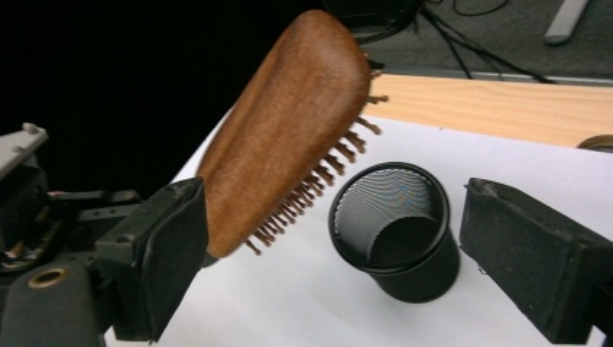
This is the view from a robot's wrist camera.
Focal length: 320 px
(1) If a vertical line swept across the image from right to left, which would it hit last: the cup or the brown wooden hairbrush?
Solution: the brown wooden hairbrush
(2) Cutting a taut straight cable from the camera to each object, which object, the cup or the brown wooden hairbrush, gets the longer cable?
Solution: the cup
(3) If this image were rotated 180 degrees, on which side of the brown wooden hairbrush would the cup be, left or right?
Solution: left
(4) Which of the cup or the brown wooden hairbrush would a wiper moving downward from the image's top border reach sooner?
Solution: the brown wooden hairbrush
